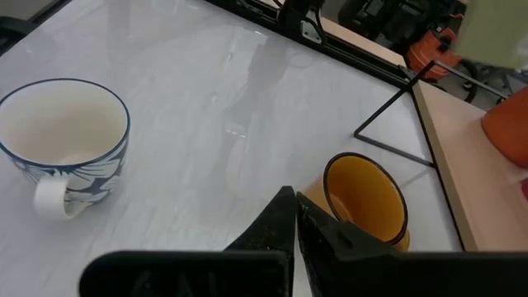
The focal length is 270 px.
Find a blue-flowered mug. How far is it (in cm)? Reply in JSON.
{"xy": [61, 135], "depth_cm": 24.7}
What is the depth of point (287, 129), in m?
0.443
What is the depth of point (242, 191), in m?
0.350
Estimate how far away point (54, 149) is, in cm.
25.1
